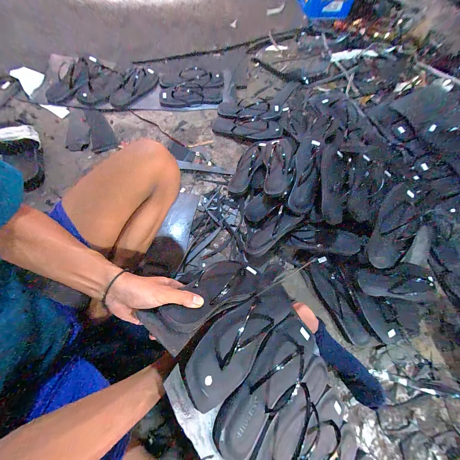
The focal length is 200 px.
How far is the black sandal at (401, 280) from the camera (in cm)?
53.6
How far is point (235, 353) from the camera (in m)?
0.349
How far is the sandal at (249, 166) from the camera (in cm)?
67.5
